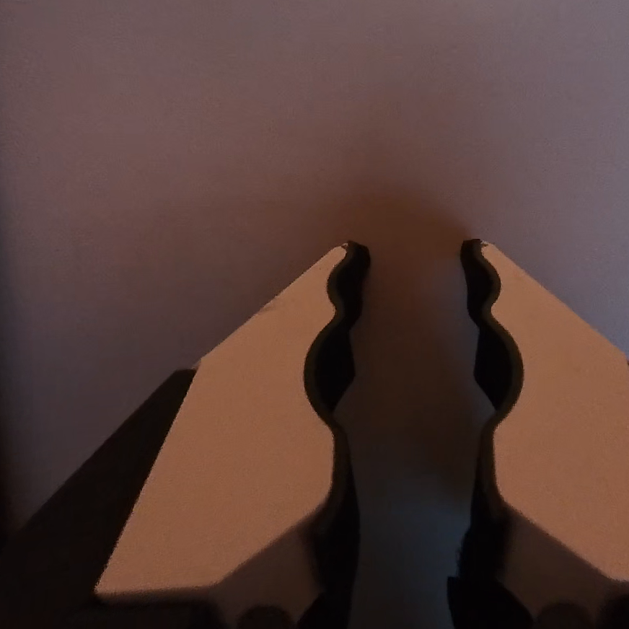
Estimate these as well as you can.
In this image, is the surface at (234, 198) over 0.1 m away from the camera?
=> yes
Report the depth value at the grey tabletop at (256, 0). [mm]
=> 178 mm
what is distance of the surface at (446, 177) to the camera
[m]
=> 0.156 m
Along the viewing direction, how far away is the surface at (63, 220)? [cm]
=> 17.3 cm
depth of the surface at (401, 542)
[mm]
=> 139 mm
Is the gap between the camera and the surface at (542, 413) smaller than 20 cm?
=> yes
